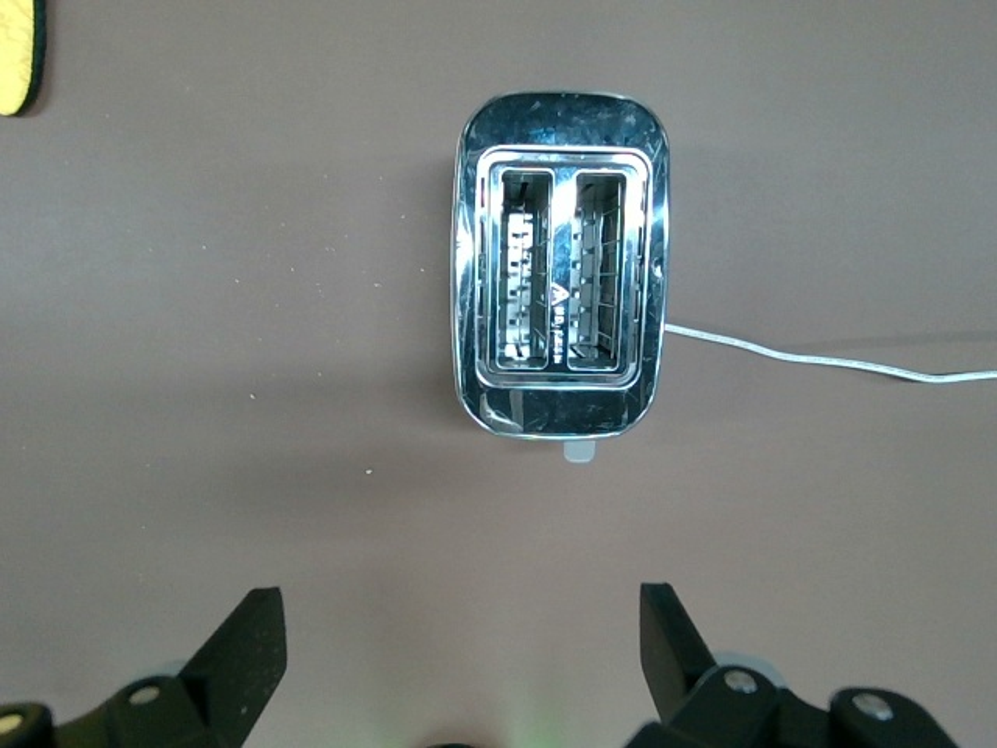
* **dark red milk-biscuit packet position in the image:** not visible
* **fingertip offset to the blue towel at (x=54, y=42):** can't see any blue towel
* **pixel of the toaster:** (x=561, y=265)
